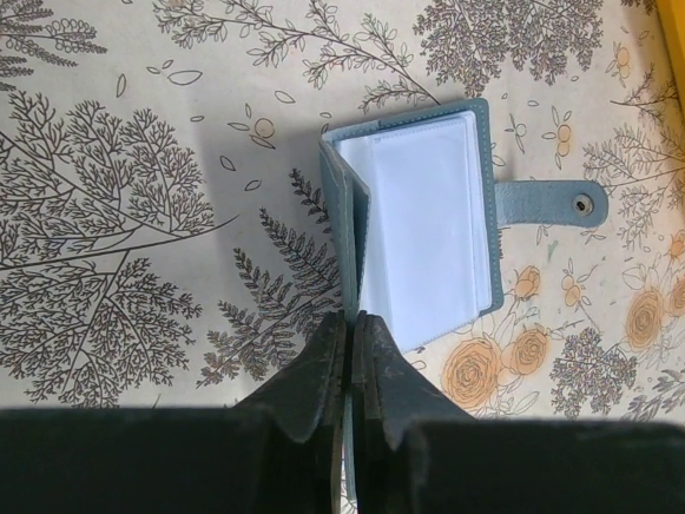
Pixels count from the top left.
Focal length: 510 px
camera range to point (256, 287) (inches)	8
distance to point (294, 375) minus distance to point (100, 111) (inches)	-3
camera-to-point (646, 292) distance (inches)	13
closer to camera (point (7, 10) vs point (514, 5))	point (7, 10)
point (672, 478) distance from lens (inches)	1
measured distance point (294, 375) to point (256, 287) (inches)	4
